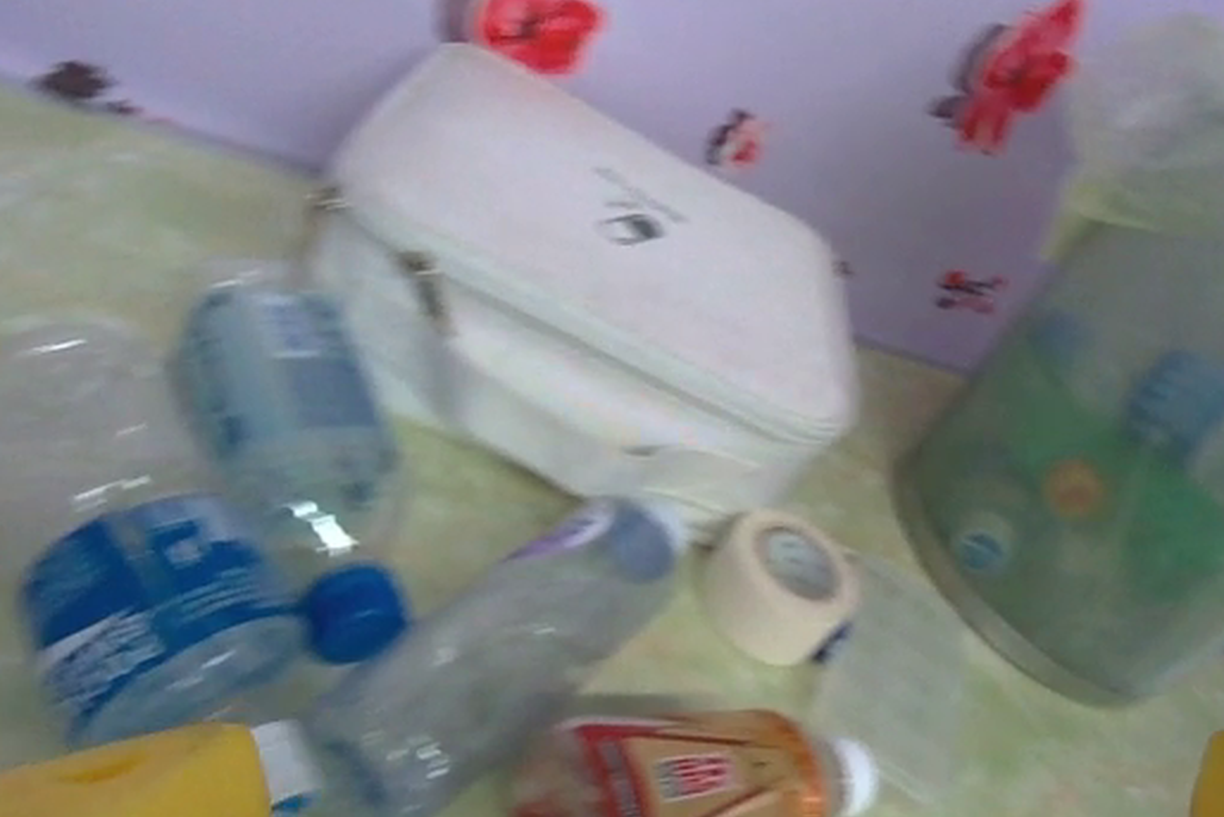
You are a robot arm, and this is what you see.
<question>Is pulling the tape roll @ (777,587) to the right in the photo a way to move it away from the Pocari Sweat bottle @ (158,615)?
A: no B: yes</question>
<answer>B</answer>
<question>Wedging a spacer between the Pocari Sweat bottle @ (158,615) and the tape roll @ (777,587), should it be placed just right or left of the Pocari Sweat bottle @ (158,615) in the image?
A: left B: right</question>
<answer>B</answer>
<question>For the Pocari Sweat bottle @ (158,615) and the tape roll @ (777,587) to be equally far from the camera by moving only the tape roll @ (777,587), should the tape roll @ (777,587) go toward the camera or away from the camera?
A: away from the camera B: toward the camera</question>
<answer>B</answer>
